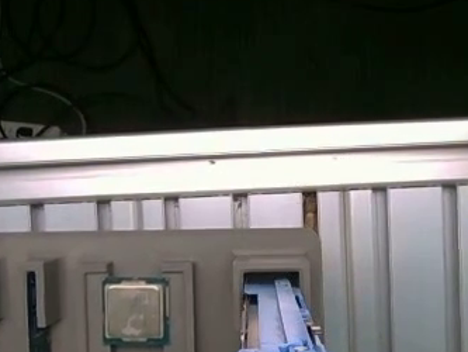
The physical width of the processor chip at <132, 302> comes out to 3.4cm.
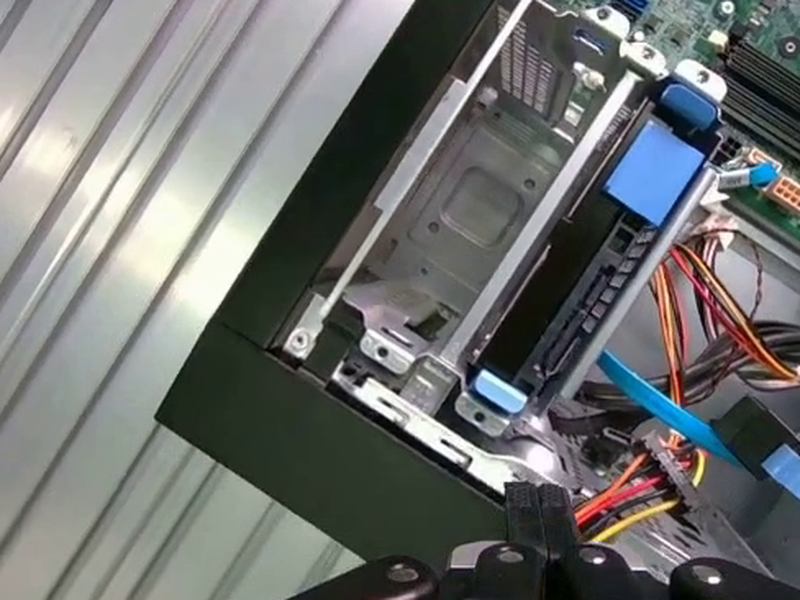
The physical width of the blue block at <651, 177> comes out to 2.1cm.
